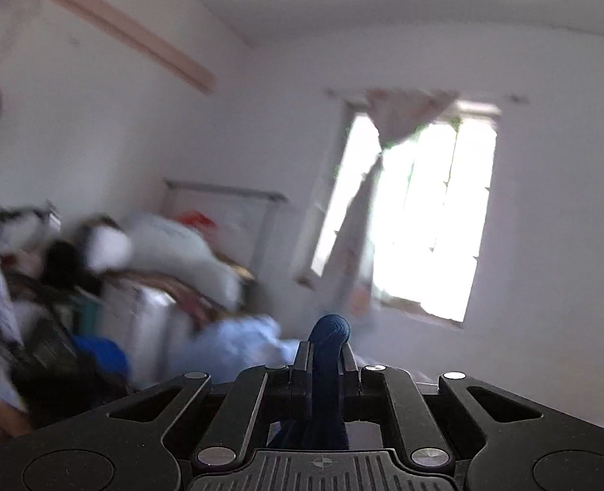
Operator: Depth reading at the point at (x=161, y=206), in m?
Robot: Approximately 2.5 metres
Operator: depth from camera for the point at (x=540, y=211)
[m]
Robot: Approximately 1.4 metres
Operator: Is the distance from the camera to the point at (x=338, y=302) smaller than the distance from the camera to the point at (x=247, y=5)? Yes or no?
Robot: Yes
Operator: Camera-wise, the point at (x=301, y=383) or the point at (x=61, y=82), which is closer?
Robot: The point at (x=301, y=383)
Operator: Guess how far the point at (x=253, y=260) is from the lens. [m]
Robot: Approximately 2.1 metres
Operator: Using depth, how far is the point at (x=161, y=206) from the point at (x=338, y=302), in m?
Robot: Approximately 1.5 metres
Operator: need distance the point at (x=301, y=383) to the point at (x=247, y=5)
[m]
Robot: Approximately 2.8 metres
